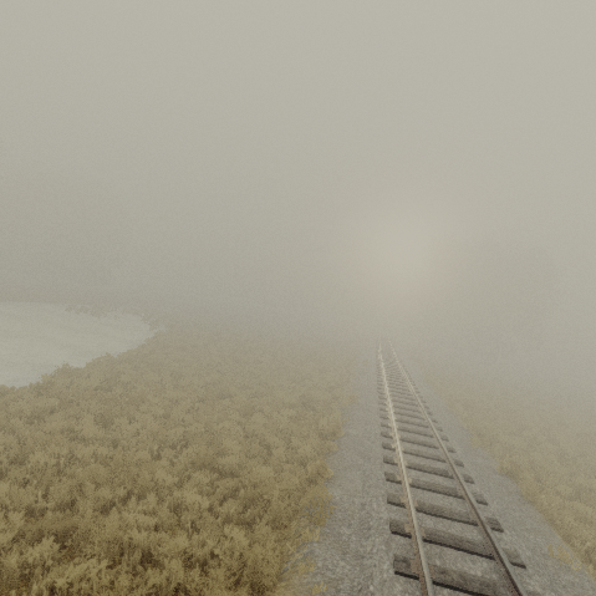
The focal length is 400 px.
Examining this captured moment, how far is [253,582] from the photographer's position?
23.1ft

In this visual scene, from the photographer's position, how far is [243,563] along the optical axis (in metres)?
7.34

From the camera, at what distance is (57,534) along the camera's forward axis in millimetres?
7232

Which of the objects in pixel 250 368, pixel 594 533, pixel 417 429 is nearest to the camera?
pixel 594 533

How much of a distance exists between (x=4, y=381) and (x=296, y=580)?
47.6ft

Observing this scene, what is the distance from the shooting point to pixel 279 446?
12.6m

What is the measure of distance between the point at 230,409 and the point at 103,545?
862 cm

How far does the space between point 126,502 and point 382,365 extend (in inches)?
962

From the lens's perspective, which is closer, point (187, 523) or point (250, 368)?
point (187, 523)

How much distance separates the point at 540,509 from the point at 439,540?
16.8 feet

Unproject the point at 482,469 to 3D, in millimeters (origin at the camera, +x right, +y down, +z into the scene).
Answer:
(5934, 5458, 13099)

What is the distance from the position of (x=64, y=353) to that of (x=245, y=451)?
15.6 metres

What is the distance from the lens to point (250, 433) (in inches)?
526

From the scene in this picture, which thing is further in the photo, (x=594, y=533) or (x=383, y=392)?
(x=383, y=392)

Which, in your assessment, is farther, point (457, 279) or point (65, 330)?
point (457, 279)

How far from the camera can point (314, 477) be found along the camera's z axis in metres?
10.5

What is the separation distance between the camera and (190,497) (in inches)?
338

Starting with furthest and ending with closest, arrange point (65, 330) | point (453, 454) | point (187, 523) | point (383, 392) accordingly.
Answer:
point (65, 330), point (383, 392), point (453, 454), point (187, 523)
